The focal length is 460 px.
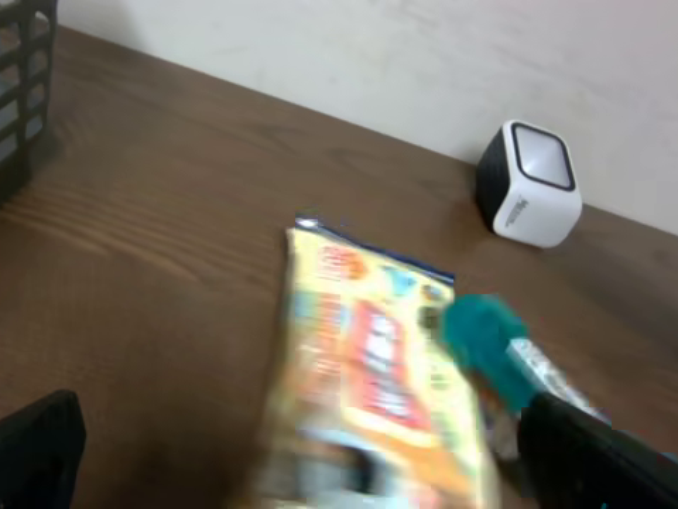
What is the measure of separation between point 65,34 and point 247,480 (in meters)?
0.545

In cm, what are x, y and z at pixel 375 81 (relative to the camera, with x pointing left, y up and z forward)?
(-4.3, 21.4, 57.3)

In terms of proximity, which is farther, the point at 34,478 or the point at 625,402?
the point at 625,402

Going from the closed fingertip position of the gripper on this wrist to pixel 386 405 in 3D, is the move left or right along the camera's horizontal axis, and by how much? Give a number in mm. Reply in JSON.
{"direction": "right", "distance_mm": 34}

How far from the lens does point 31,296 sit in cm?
25.0

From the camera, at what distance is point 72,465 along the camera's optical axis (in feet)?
0.309

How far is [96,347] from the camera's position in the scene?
243mm

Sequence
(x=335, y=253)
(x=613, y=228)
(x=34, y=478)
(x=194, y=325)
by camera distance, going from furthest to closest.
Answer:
(x=613, y=228) > (x=335, y=253) > (x=194, y=325) > (x=34, y=478)

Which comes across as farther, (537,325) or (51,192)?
(537,325)

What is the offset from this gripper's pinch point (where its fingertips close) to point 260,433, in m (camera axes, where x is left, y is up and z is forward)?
(0.033, -0.063, 0.150)

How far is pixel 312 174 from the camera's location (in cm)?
47.0

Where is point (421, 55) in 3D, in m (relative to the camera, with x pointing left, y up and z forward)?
(-0.097, 0.236, 0.555)

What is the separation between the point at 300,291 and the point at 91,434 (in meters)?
0.132

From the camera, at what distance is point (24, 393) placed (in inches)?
8.31

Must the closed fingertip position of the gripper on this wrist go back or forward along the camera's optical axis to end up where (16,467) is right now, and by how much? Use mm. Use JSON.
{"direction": "back", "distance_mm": 21}

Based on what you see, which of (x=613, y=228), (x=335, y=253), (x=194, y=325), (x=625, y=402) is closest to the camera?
(x=194, y=325)

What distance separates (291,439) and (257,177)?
27.8cm

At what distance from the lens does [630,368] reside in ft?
1.371

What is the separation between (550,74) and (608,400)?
15.16 inches

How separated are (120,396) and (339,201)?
0.277 m

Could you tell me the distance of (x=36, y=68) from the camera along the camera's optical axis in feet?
0.844

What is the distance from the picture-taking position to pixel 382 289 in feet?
0.987

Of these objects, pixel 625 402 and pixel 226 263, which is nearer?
pixel 226 263

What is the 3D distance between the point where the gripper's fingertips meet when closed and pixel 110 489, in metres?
0.156

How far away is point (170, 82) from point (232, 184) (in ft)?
0.639

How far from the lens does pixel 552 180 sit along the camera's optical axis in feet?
1.650

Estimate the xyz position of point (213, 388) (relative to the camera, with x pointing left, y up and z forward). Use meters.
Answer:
(0.071, -0.075, 0.254)
